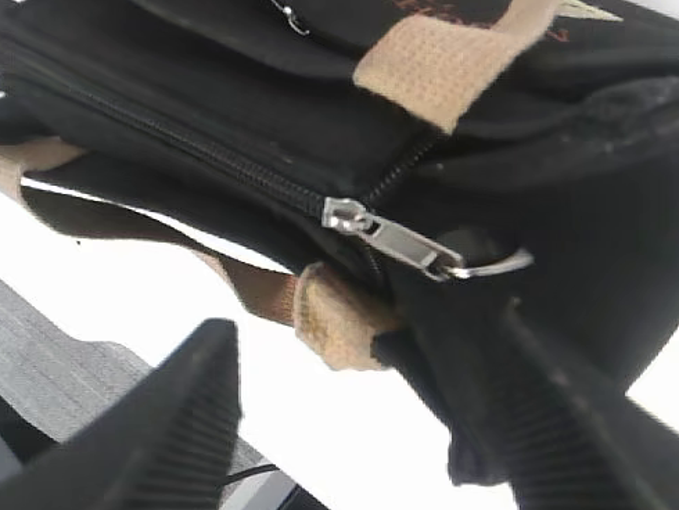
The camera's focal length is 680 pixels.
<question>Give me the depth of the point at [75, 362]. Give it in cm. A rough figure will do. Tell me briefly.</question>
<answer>The camera is separated from the point at [75, 362] by 164cm.</answer>
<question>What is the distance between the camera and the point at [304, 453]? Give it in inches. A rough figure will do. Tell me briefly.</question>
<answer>Along the camera's viewing axis, the point at [304, 453] is 16in out.</answer>
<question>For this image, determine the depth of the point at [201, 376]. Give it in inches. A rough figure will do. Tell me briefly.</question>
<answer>From where the picture was taken, the point at [201, 376] is about 4in away.</answer>
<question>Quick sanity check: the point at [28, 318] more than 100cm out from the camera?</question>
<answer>Yes</answer>
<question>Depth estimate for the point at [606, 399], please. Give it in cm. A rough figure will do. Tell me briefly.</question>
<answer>The point at [606, 399] lies at roughly 9cm from the camera.</answer>
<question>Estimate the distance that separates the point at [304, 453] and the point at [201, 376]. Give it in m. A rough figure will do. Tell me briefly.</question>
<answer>As the crow flies, the point at [304, 453] to the point at [201, 376] is 0.34m.</answer>
